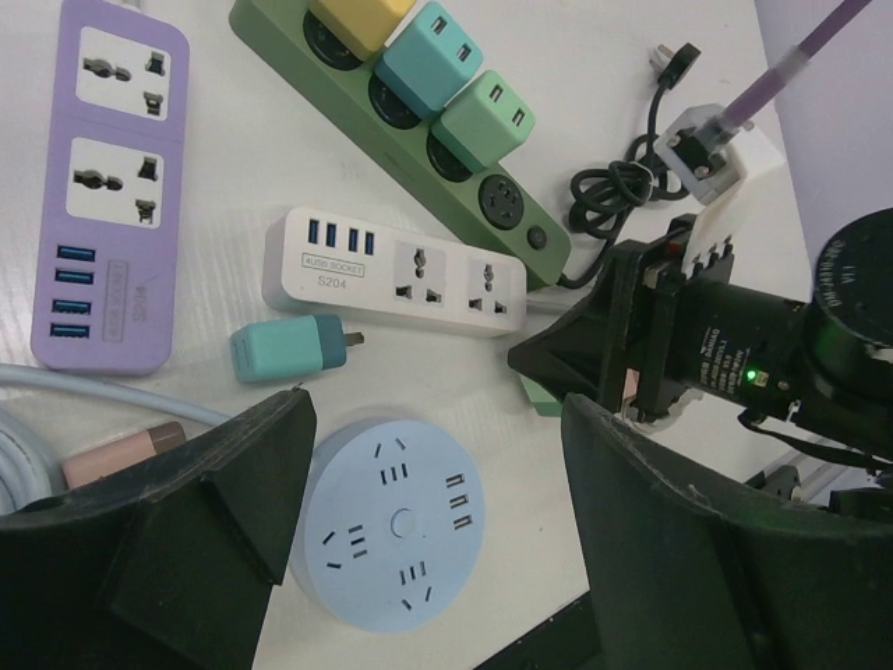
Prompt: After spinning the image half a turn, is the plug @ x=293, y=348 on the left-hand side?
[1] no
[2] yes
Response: 1

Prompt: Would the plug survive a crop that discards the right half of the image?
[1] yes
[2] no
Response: 1

